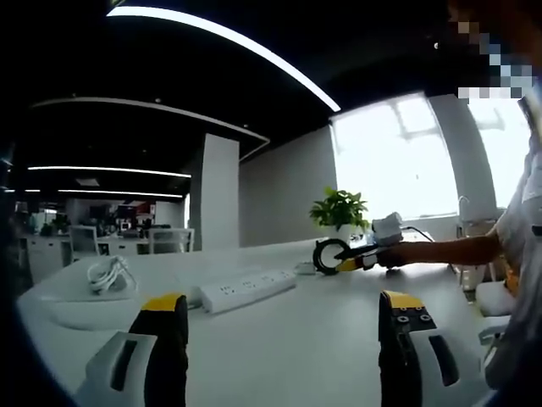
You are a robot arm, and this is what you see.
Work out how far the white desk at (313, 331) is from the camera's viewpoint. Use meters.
0.18
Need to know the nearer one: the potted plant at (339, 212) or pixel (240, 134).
potted plant at (339, 212)
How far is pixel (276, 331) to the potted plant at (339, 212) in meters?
0.87
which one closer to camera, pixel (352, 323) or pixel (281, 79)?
pixel (352, 323)
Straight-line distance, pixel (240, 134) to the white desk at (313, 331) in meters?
3.44
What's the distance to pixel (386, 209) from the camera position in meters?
2.00
